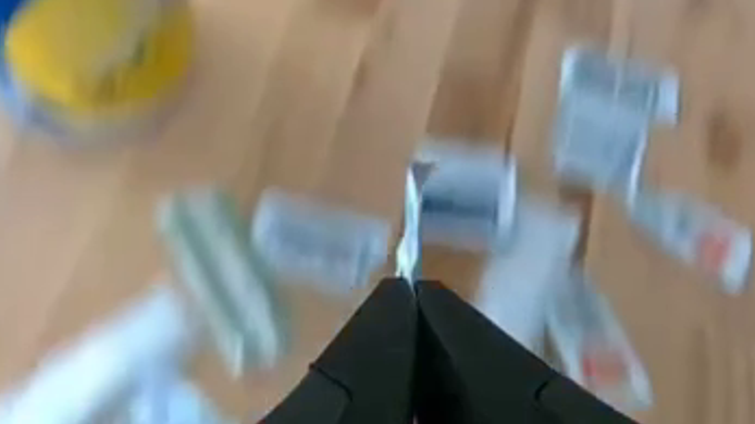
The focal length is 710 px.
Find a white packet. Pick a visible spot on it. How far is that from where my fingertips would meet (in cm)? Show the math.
Where the fingertips would meet: at (423, 323), depth ≈ 11.0 cm
White packet: at (697, 235), depth ≈ 34.1 cm
Ahead = object depth − fingertip depth = 34.1 − 11.0 = 23.1 cm
Right of the fingertips ≈ 15.5 cm
Down from the fingertips ≈ -0.2 cm
Straight-line distance = √(ahead² + right² + down²) = √(23.1² + 15.5² + (-0.2)²) = 27.8 cm
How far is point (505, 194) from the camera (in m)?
0.35
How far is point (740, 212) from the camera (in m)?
0.35
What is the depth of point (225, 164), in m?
0.35
